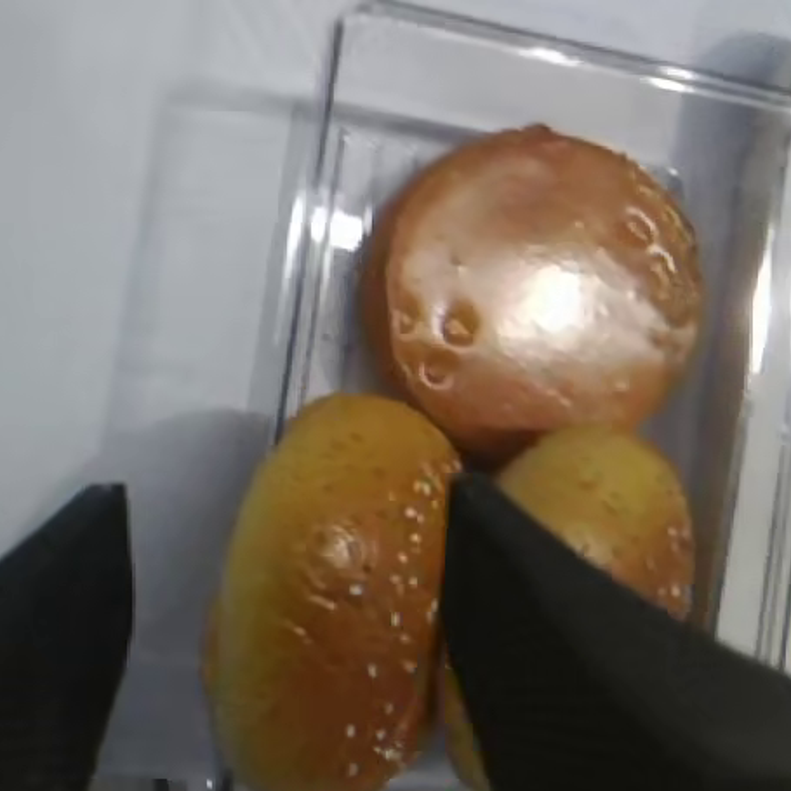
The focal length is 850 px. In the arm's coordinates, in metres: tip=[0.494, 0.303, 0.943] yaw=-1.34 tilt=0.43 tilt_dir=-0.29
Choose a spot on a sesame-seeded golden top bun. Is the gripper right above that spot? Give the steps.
Sesame-seeded golden top bun: pixel (332, 618)
Where the gripper would land: (234, 523)
Gap right in the image: about 0.017 m
Gap up in the image: about -0.017 m
Image right, in the arm's axes = (cos(yaw), sin(yaw)) = (cos(-1.34), sin(-1.34)) = (0.229, -0.973)
Image up, in the arm's axes = (-sin(yaw), cos(yaw)) = (0.973, 0.229)
Move = gap right * image right + gap up * image up = 0.017 * (0.229, -0.973) + (-0.017) * (0.973, 0.229) = (-0.013, -0.020) m
Target = tip + move = (0.494, 0.303) + (-0.013, -0.020) = (0.481, 0.283) m
Length of the move = sqrt((-0.013)^2 + (-0.020)^2) = 0.024 m
Lined up (within 0.02 m)? 0.024 >= 0.02, so no
